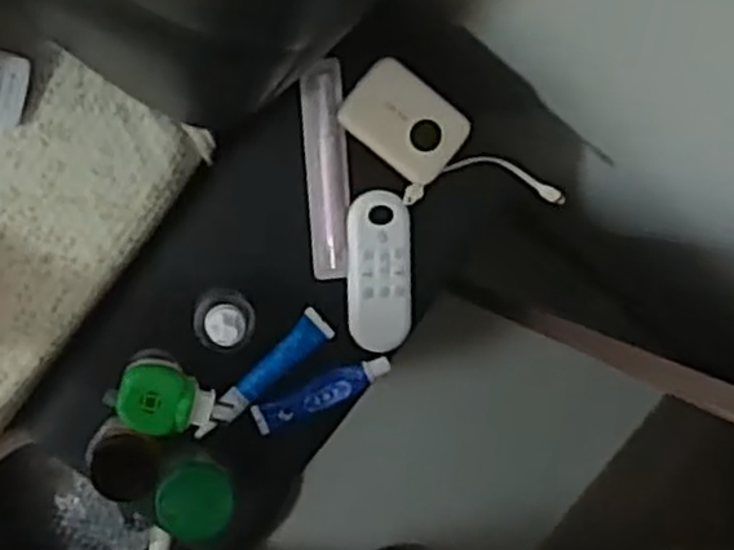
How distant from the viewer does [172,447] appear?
25.60 inches

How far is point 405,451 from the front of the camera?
1.283 m

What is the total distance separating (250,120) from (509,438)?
2.559 feet

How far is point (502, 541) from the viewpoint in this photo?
131.7cm

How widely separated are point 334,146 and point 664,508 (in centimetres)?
84.4

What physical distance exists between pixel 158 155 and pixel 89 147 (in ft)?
0.172

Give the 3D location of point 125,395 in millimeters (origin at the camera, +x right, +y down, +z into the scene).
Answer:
(-164, 82, 582)

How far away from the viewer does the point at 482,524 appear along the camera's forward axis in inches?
51.71

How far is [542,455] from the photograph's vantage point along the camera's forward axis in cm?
131.6

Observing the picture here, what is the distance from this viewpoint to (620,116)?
862mm

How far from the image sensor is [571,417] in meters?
1.314

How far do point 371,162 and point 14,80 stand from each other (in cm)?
26.6

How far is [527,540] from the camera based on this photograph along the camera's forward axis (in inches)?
52.01

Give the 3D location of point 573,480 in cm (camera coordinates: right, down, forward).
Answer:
(28.6, 29.5, 131.7)

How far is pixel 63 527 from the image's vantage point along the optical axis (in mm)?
934

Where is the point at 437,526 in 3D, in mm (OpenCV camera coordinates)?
(95, 362, 1298)

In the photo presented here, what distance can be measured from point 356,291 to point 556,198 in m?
0.173
